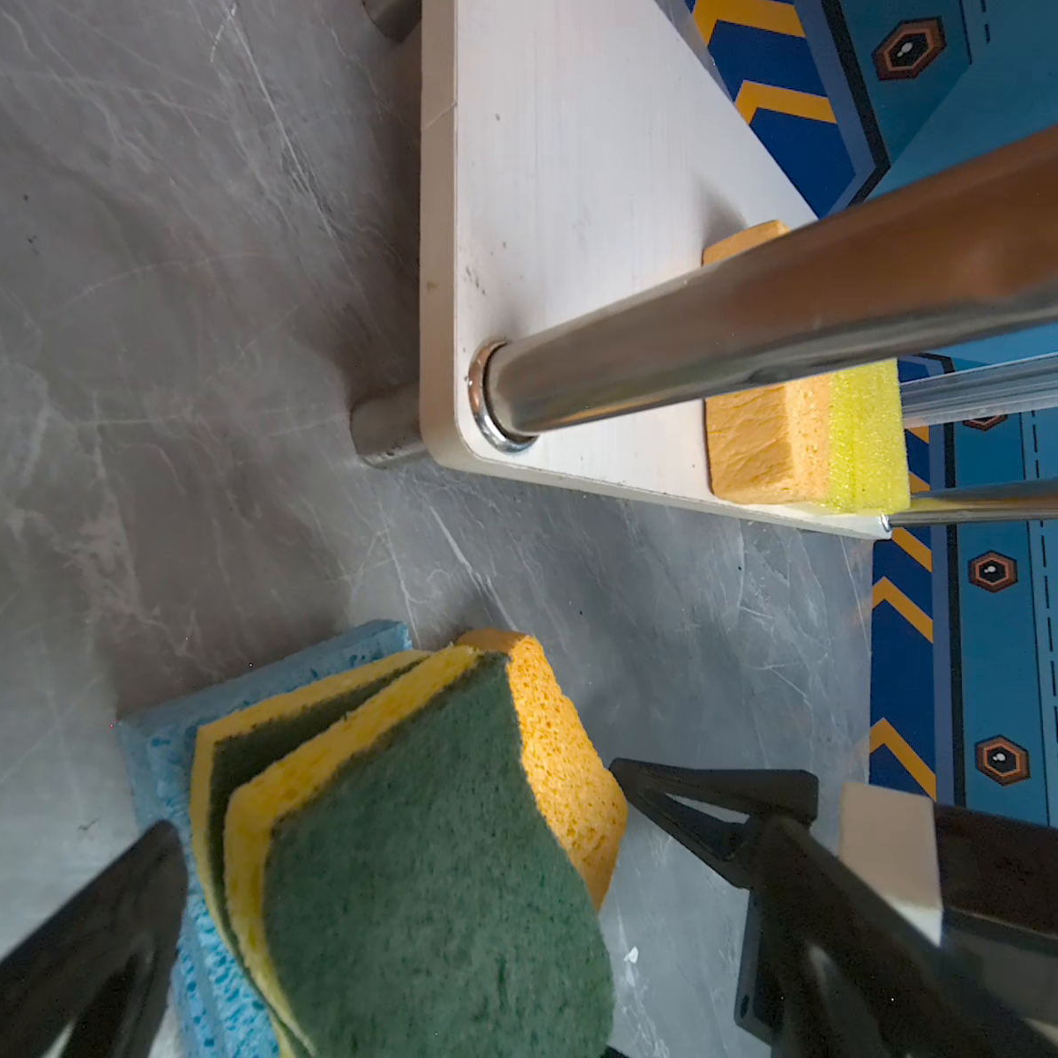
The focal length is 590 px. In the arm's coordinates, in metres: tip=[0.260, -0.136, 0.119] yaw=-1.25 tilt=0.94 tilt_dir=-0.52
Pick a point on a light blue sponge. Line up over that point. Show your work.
Light blue sponge: pixel (223, 1026)
Where the gripper would land: (367, 816)
Error right in the picture ~ -0.003 m
Error up in the picture ~ -0.057 m
Picture right, in the arm's axes = (cos(yaw), sin(yaw)) = (cos(-1.25), sin(-1.25)) = (0.315, -0.949)
Picture up, in the arm's axes = (-sin(yaw), cos(yaw)) = (0.949, 0.315)
Move = error right * picture right + error up * picture up = -0.003 * (0.315, -0.949) + (-0.057) * (0.949, 0.315) = (-0.055, -0.015) m
New position = tip + move = (0.260, -0.136) + (-0.055, -0.015) = (0.205, -0.151) m
Length of the move = sqrt((-0.055)**2 + (-0.015)**2) = 0.057 m
Lined up before the move (within 0.02 m)? 0.057 >= 0.02, so no
